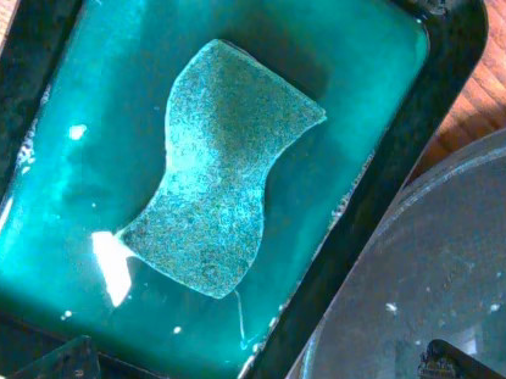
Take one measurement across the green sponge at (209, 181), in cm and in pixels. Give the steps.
True span ≈ 13.0 cm
Endpoints: (163, 274), (266, 67)
Span in pixels = sqrt((266 - 163)^2 + (274 - 67)^2) = 231 px
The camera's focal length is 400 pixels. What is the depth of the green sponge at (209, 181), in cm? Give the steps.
Depth = focal length * true span / span in pixels = 400 * 13.0 / 231 = 22.5 cm
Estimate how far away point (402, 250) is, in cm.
24.3
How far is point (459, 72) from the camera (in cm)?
19.2
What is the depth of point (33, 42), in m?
0.176
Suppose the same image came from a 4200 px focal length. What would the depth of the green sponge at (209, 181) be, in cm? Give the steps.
Depth = focal length * true span / span in pixels = 4200 * 13.0 / 231 = 236.4 cm
